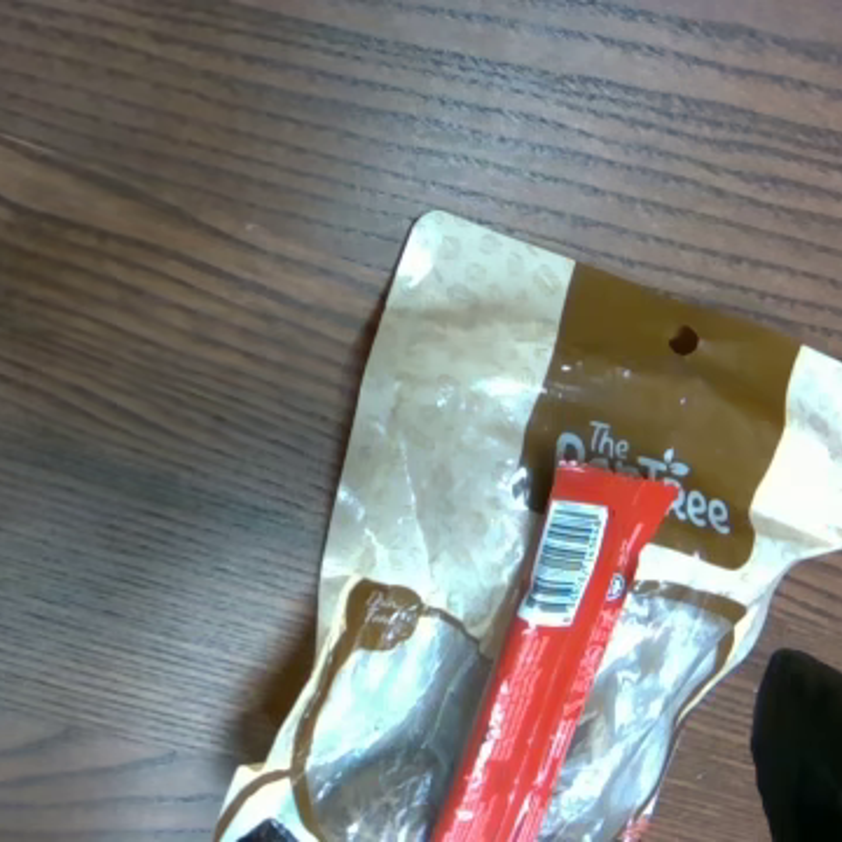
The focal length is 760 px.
Tearing strips off a print of this image starting at its bottom, which of the brown-and-white snack pouch @ x=541, y=363 or the red stick-shaped packet @ x=609, y=506 is torn away first?
A) the red stick-shaped packet
B) the brown-and-white snack pouch
=> A
For a person standing where the camera is and facing the same way, which hand, right or left, is nearer to the red stick-shaped packet @ x=609, y=506?
A) left
B) right
=> B
